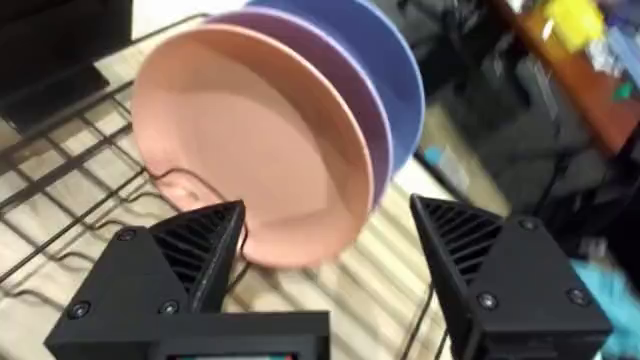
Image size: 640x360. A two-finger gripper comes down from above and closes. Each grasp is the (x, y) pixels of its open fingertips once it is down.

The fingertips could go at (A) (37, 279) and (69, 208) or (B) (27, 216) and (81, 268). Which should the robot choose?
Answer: B

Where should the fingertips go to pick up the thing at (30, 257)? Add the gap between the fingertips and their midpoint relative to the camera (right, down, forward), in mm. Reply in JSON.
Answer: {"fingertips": [[47, 224], [77, 249]], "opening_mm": 25, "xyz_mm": [-177, 42, 246]}

